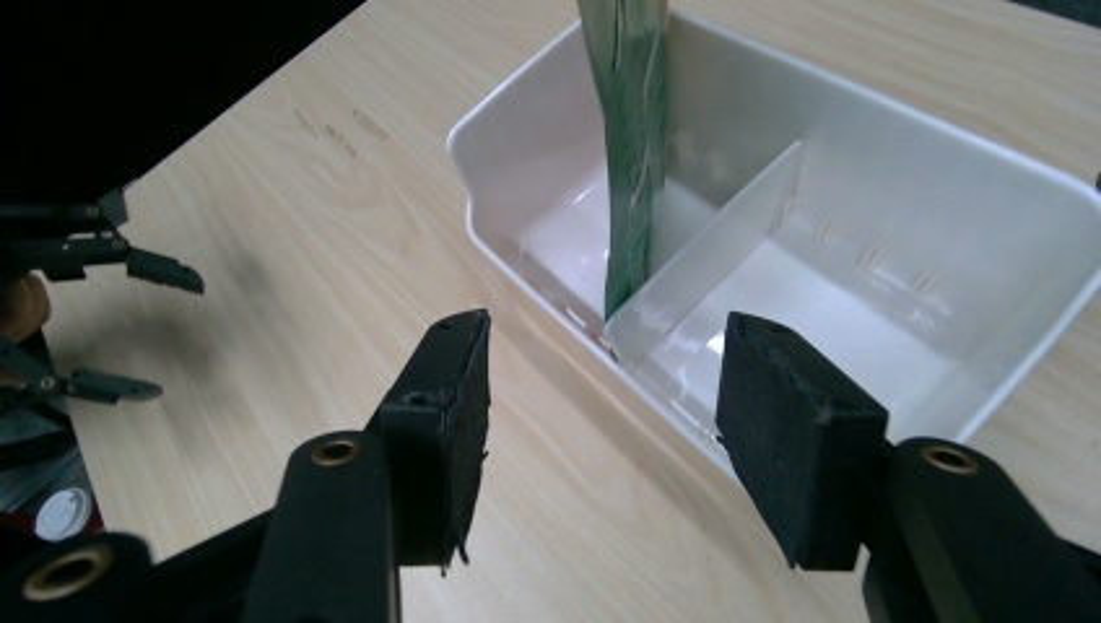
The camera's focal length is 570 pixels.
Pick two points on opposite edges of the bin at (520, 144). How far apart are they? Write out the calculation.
Actual size ≈ 23.9 cm
Edge pixels: (450, 132), (1023, 377)
Apparent size = sqrt((1023 - 450)^2 + (377 - 132)^2) = 623 px
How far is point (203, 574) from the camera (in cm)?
6.1
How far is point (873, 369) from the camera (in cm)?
25.9
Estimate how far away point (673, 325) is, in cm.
28.8
